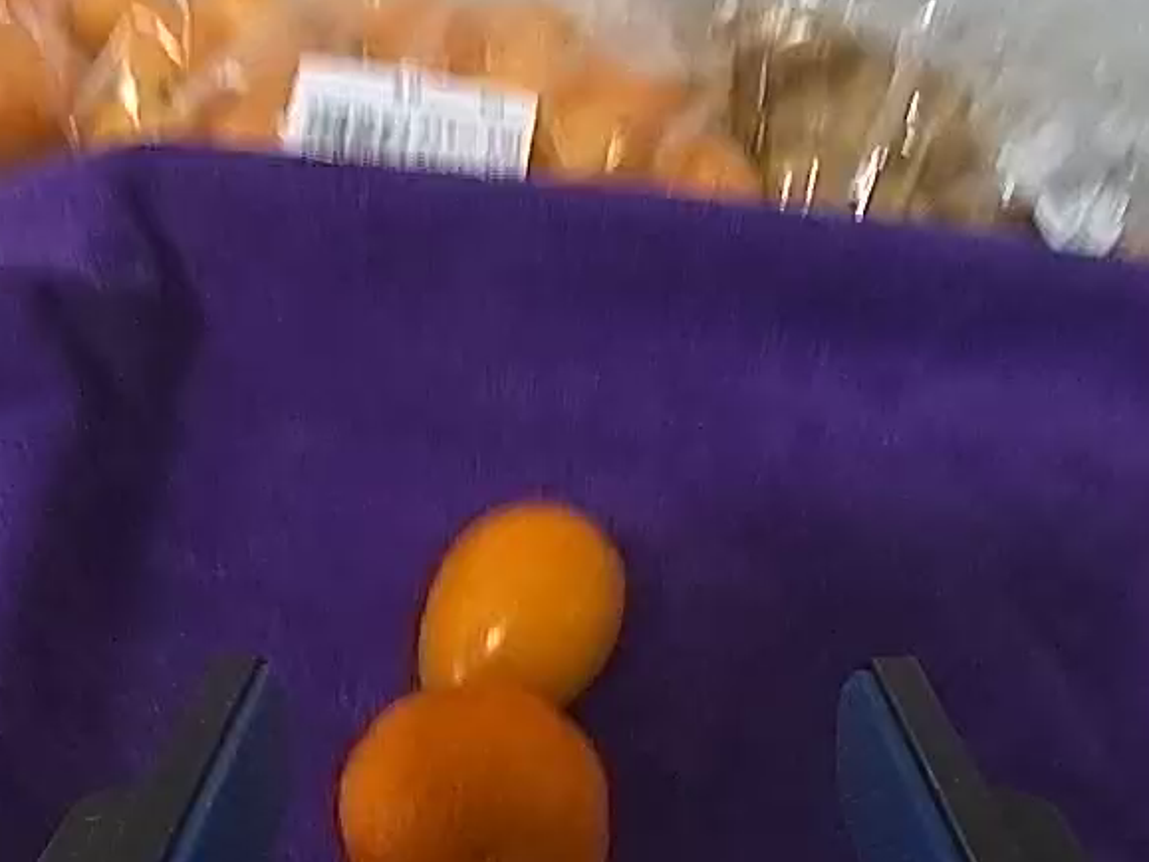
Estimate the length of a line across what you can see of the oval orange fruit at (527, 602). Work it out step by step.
Real span ≈ 3.2 cm
Endpoints: (428, 590), (623, 614)
Apparent span = √((623 - 428)² + (614 - 590)²) = 196 px
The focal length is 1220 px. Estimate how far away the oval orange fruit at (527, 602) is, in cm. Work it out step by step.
Depth = focal length × real span / apparent span = 1220 × 3.2 / 196 = 19.9 cm
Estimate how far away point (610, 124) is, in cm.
28.6
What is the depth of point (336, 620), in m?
0.214
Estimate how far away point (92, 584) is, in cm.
19.1
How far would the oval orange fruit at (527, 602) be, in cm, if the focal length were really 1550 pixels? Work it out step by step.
Depth = focal length × real span / apparent span = 1550 × 3.2 / 196 = 25.3 cm
